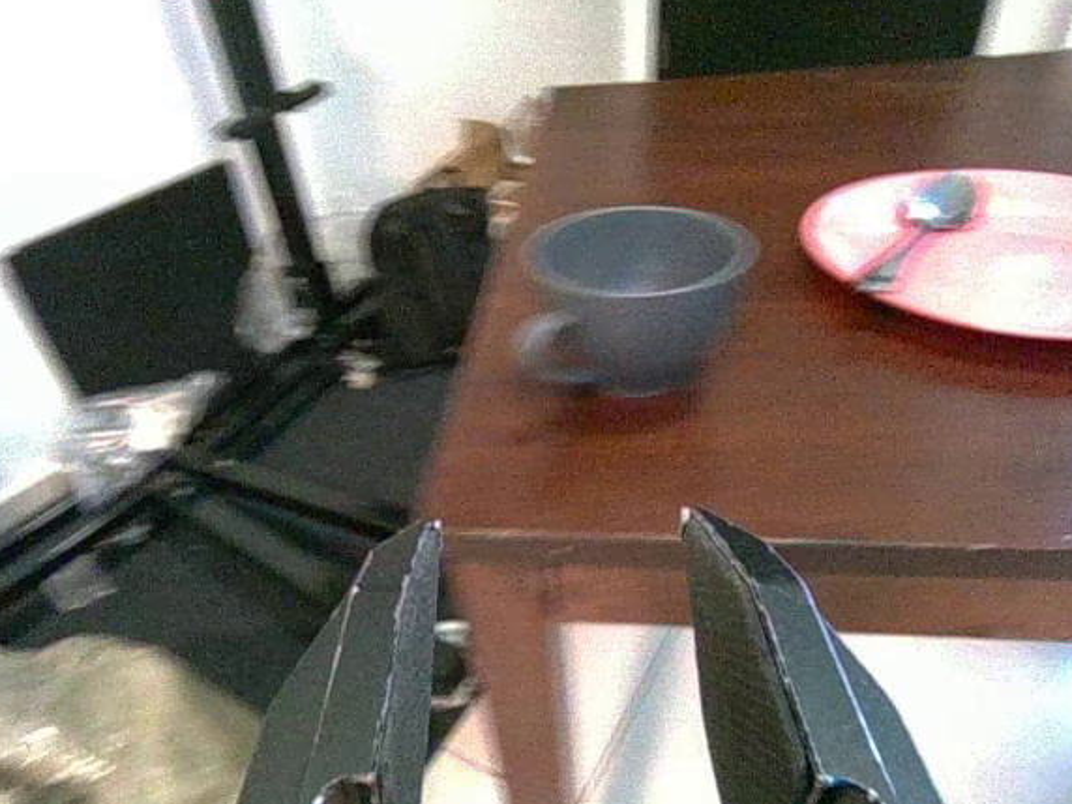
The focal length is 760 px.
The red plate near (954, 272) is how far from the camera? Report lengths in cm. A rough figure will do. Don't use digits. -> Forty-three centimetres.
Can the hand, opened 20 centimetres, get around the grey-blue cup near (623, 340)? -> Yep.
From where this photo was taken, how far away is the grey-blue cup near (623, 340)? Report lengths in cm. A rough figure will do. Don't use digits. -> Thirty-four centimetres.
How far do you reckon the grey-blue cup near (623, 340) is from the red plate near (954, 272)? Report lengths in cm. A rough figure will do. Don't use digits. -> Twenty-three centimetres.
